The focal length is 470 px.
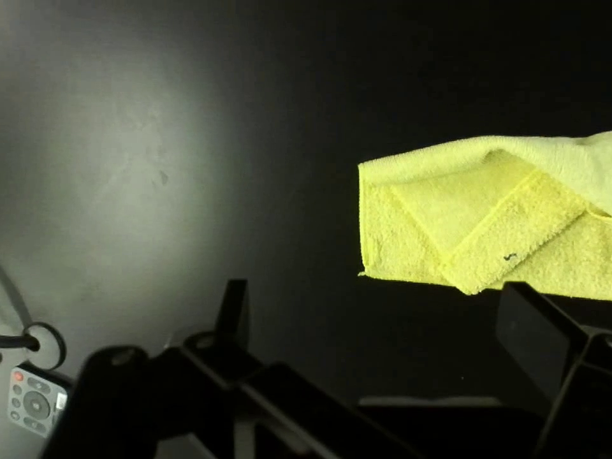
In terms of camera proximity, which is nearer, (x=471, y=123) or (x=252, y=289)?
(x=471, y=123)

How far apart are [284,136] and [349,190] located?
0.245 feet

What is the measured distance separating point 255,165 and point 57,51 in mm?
229

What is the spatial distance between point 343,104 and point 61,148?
0.969 feet

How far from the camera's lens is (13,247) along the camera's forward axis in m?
0.519

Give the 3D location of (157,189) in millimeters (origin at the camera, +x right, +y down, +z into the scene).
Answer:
(-148, -40, 458)

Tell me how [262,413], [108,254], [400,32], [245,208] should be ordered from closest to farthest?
[262,413], [400,32], [245,208], [108,254]

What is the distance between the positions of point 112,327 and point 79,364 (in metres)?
0.072

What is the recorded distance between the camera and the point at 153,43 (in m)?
0.424

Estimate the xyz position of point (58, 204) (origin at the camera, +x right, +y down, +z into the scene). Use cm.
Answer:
(-26.5, -2.7, 49.1)

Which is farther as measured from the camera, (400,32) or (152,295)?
(152,295)

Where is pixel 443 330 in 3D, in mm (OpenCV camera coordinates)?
(122, 90, 420)

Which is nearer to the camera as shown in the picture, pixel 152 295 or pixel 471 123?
pixel 471 123

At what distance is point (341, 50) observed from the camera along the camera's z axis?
0.388m

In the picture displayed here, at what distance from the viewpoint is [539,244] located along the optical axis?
0.372 meters

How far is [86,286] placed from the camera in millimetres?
505

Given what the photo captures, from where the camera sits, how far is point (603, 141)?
332mm

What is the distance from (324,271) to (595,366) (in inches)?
13.26

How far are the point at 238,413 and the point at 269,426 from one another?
1.1 cm

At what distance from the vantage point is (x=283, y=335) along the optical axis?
459mm

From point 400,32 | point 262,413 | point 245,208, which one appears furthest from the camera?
point 245,208

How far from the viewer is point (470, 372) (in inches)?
16.67

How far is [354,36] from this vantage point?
383 mm
